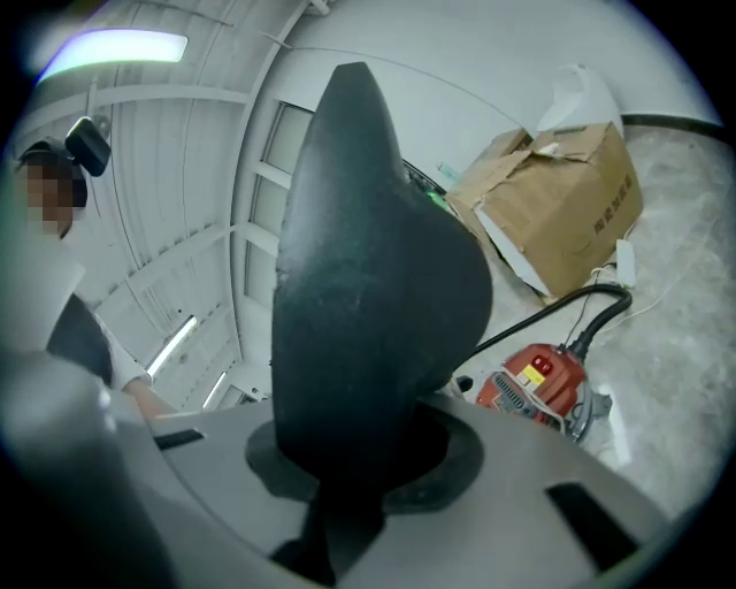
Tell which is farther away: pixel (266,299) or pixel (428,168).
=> pixel (266,299)
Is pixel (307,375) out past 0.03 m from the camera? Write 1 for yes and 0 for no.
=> 1
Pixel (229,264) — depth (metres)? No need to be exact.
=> 2.4
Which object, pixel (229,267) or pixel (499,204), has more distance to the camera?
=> pixel (229,267)
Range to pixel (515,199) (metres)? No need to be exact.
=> 0.4
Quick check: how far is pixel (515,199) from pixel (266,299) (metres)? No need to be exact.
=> 3.7
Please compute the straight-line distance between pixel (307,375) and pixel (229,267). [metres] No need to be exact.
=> 3.4
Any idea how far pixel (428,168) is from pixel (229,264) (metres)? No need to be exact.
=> 3.1
